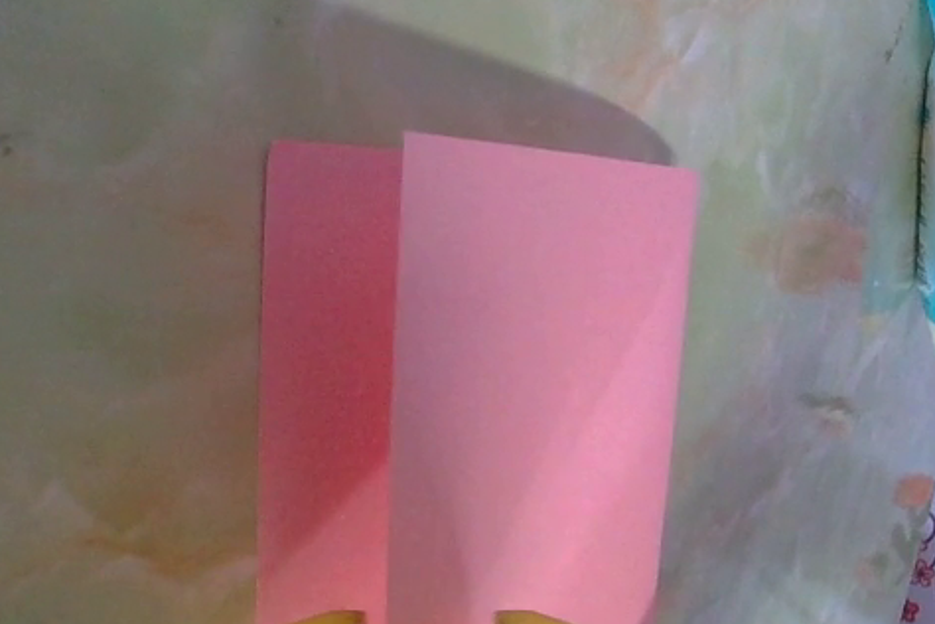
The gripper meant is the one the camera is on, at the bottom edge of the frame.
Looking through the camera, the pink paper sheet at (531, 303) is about 121 mm away.
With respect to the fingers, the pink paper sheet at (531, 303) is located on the right.
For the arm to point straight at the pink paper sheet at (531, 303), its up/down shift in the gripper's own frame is 21 mm up.
